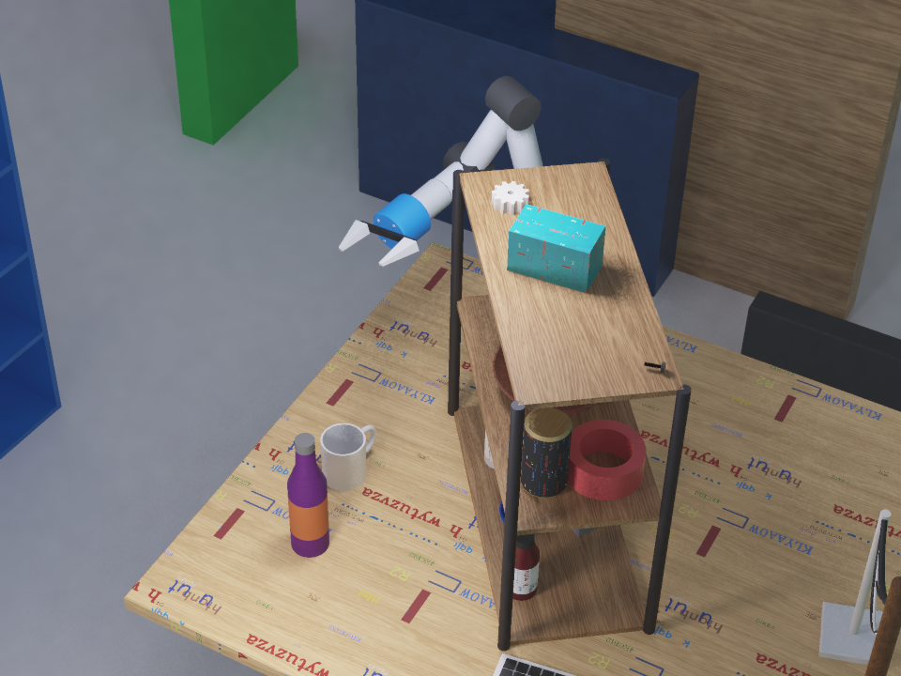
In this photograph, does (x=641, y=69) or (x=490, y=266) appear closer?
(x=490, y=266)

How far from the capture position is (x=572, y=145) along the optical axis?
171.73 inches

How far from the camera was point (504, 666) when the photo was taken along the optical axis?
8.605 ft

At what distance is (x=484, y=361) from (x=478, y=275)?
56.0cm

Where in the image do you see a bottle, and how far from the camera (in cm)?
[308,501], 270.1 cm

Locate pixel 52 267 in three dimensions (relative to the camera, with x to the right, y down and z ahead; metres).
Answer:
(-1.014, -0.180, 4.585)

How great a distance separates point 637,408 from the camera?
303.9cm

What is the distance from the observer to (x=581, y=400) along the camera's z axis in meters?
2.339

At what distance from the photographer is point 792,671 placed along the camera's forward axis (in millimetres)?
2645

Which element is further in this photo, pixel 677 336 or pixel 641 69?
pixel 641 69

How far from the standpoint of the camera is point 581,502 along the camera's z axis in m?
2.537

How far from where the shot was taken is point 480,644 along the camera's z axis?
8.766ft

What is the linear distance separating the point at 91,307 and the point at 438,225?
0.925 meters

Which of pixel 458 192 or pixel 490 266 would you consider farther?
pixel 458 192

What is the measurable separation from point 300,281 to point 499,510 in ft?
6.084

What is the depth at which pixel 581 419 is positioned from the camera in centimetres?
265.8

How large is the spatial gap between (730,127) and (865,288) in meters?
0.629

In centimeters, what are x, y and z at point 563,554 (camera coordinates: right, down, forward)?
(17.5, 33.5, 278.9)
